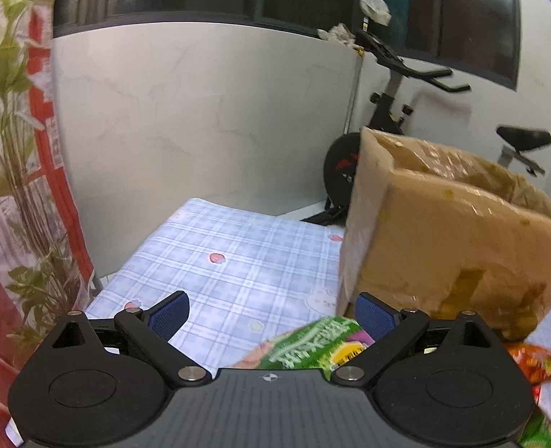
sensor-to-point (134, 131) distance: 90 cm
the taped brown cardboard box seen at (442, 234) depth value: 19 cm
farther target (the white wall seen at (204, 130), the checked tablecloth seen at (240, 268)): The white wall
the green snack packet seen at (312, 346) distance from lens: 20 cm
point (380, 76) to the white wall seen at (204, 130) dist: 100 cm
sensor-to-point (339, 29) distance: 120 cm
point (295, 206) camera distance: 163 cm
